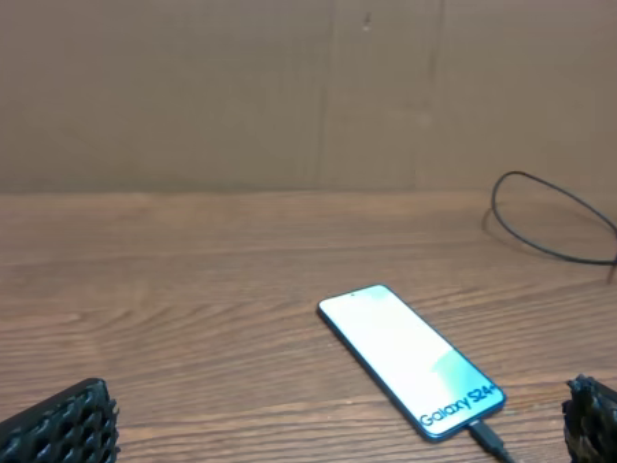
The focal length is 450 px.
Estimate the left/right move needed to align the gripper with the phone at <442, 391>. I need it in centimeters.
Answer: Maybe 8.1cm to the right.
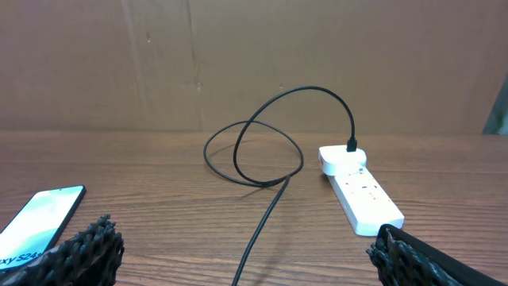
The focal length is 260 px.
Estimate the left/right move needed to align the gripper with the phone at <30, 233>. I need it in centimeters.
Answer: Maybe 29.2cm to the left.
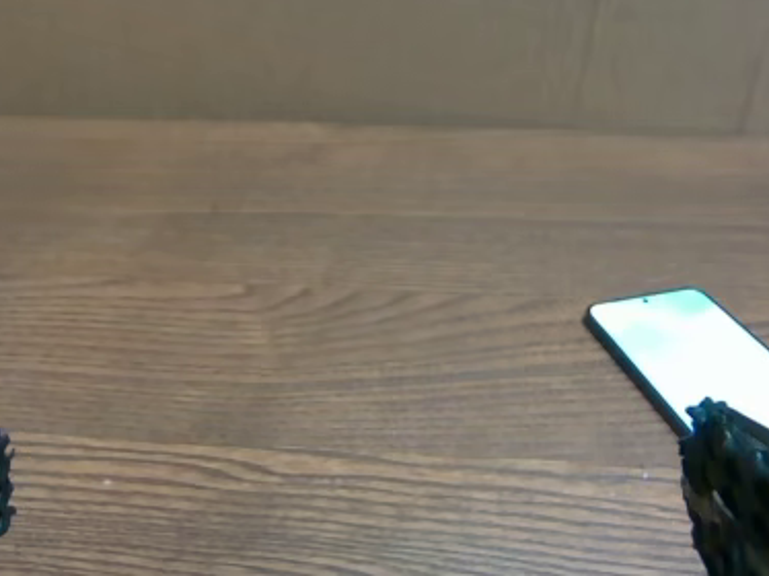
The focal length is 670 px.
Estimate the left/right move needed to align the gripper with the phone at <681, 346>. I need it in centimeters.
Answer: Maybe 18.2cm to the right.
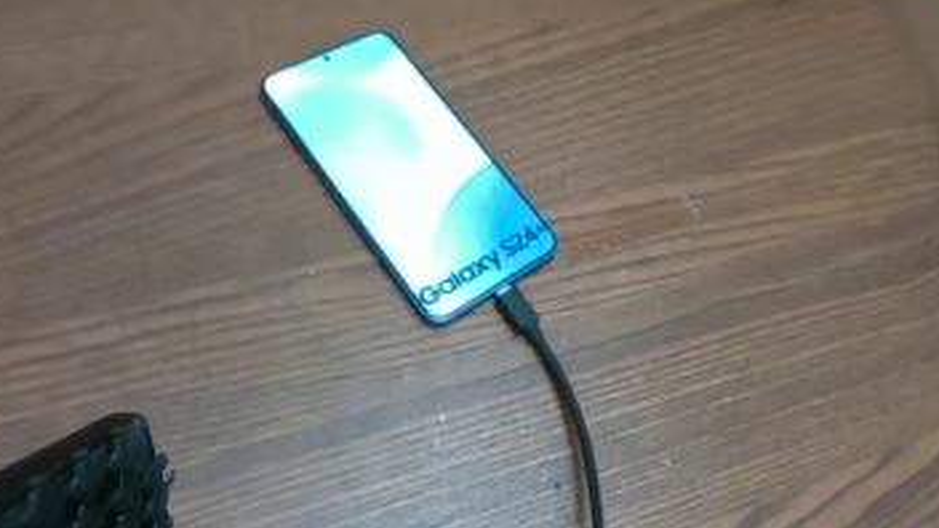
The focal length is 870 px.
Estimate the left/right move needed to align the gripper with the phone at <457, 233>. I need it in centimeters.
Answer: Maybe 5.7cm to the left.
